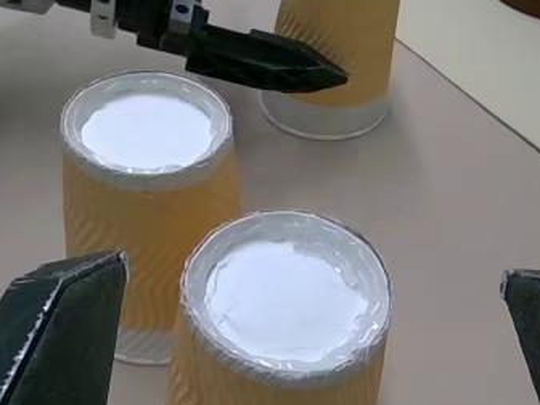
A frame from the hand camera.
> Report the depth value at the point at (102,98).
Around 8.1 in
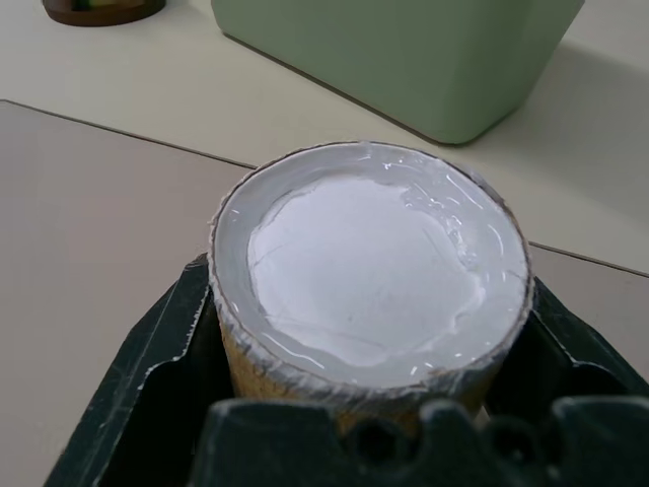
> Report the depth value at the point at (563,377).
Around 2.4 in
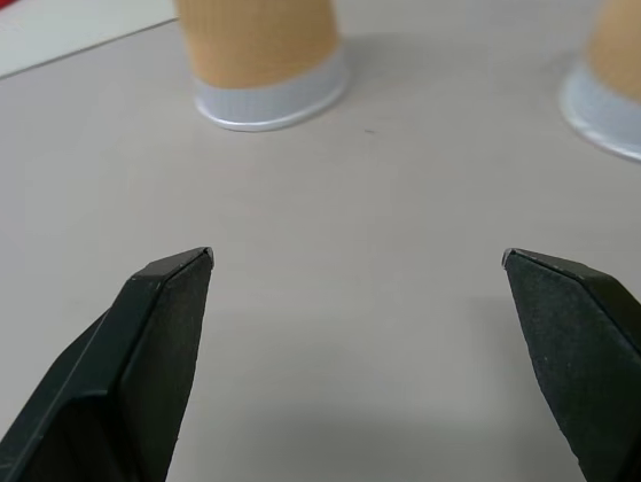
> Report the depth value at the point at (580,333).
Around 3.0 in
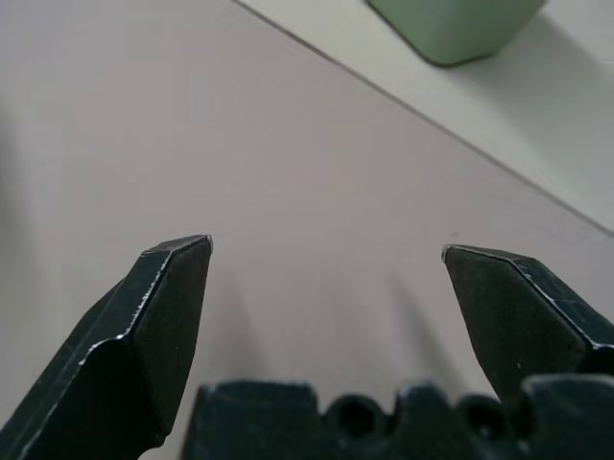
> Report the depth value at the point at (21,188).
Around 5.4 in
